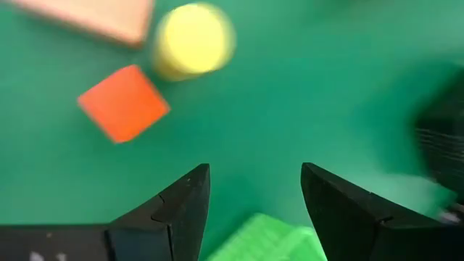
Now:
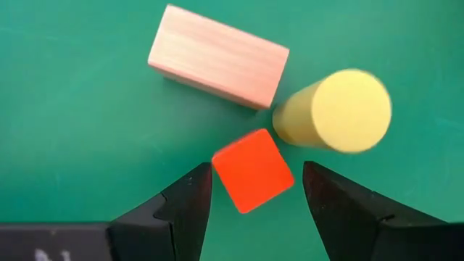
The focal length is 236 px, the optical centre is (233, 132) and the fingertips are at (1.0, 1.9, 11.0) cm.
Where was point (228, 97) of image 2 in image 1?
[95, 33]
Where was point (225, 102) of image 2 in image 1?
[99, 43]
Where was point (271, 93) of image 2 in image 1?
[135, 26]
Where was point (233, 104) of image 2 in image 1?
[106, 44]
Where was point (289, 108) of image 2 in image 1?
[155, 42]
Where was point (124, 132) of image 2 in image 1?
out of view
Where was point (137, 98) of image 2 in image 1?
out of view
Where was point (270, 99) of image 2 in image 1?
[136, 33]
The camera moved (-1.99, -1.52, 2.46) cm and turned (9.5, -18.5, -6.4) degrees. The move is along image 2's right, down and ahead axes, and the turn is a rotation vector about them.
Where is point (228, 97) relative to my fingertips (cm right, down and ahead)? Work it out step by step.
Same point in image 1: (95, 33)
Lens distortion: small
With the camera's turn undone = (95, 33) rotated by (-9.5, 18.5, 6.4) degrees = (196, 76)
Disparity in x = 196 - 228 = -32 px
Pixels from centre = 196 - 233 = -37 px
Depth = (focal length * move right - pixels from centre * move ahead) / disparity = (236 * (-1.99) - (-37) * 2.46) / (-32) = (-469.64 - (-91.02)) / (-32) = -378.62 / (-32) = 11.8 cm
Right of the camera = (x - centre x) * depth / focal length = (228 - 233) * 11.8 / 236 = -0.2 cm
Down from the camera = (y - centre y) * depth / focal length = (97 - 132) * 11.8 / 236 = -1.8 cm
From the fingertips = (right, down, depth) - fingertips = (-0.2, -1.8, 11.8) - (1.0, 1.9, 11.0) = (-1.2, -3.7, 0.8) cm
Would the fingertips close on that exact spot? no
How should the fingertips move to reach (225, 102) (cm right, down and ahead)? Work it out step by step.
Same point in image 1: (99, 43)
Lens distortion: small
With the camera's turn undone = (99, 43) rotated by (-9.5, 18.5, 6.4) degrees = (197, 84)
Disparity in x = 197 - 225 = -28 px
Pixels from centre = 197 - 233 = -36 px
Depth = (focal length * move right - pixels from centre * move ahead) / disparity = (236 * (-1.99) - (-36) * 2.46) / (-28) = (-469.64 - (-88.56)) / (-28) = -381.08 / (-28) = 13.6 cm
Right of the camera = (x - centre x) * depth / focal length = (225 - 233) * 13.6 / 236 = -0.5 cm
Down from the camera = (y - centre y) * depth / focal length = (102 - 132) * 13.6 / 236 = -1.7 cm
From the fingertips = (right, down, depth) - fingertips = (-0.5, -1.7, 13.6) - (1.0, 1.9, 11.0) = (-1.5, -3.6, 2.6) cm
Would the fingertips close on that exact spot? no
